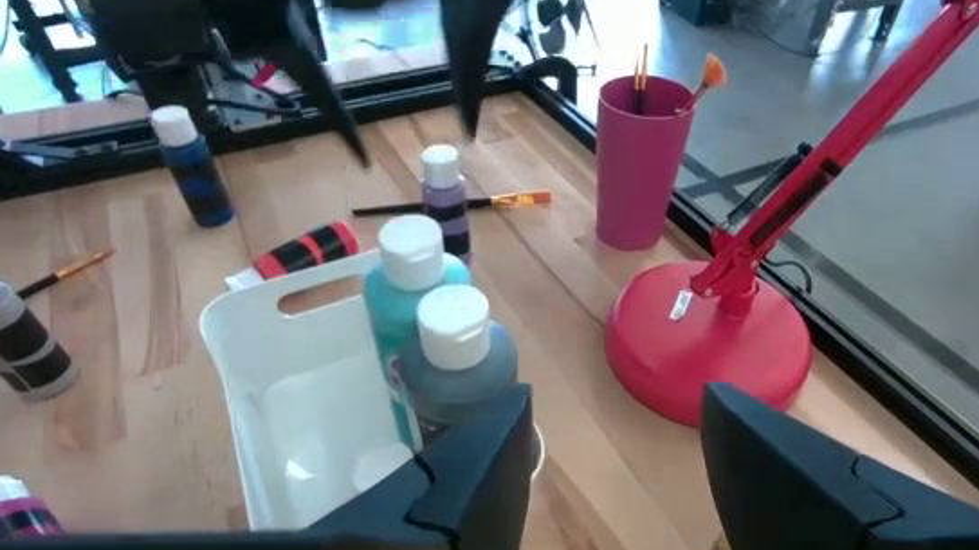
To drag the pink cup at [635, 165] away from the darker blue bottle at [460, 361], should I pull it rightward in the picture? Answer in JSON. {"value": "yes"}
To move the view from the darker blue bottle at [460, 361] over to the pink cup at [635, 165], should the frame pan left or right? Answer in JSON. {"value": "right"}
A caption banner slides in from one edge of the photo. From which edge, bottom or top, must it come to cover the pink cup at [635, 165] before the darker blue bottle at [460, 361]? Answer in JSON. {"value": "top"}
If a sensor reports each object's distance from the lens in meters, which reading would be lower, the darker blue bottle at [460, 361] or the pink cup at [635, 165]? Answer in JSON. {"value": "the darker blue bottle"}
Working up from the photo's lower edge, would the pink cup at [635, 165] be met sooner than the darker blue bottle at [460, 361]? Answer in JSON. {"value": "no"}
